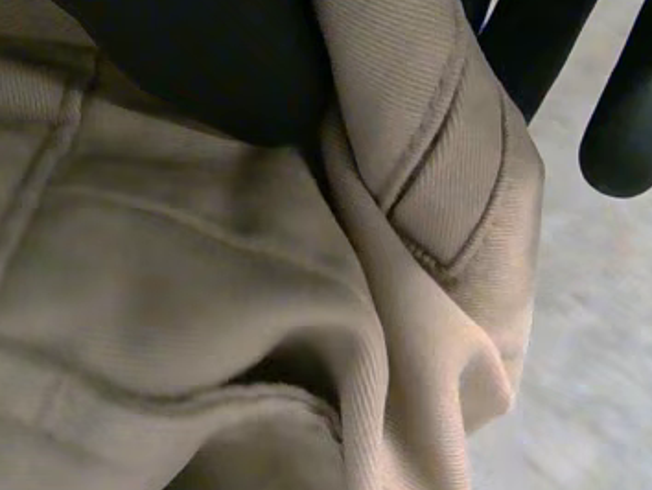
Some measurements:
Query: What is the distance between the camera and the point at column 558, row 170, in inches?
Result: 21.8 in.
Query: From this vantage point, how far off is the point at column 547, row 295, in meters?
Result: 0.544 m.
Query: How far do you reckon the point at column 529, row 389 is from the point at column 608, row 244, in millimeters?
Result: 124 mm.
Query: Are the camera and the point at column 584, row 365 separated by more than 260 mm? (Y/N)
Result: Y.
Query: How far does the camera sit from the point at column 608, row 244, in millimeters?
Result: 530 mm.
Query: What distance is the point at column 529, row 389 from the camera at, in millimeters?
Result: 543 mm.
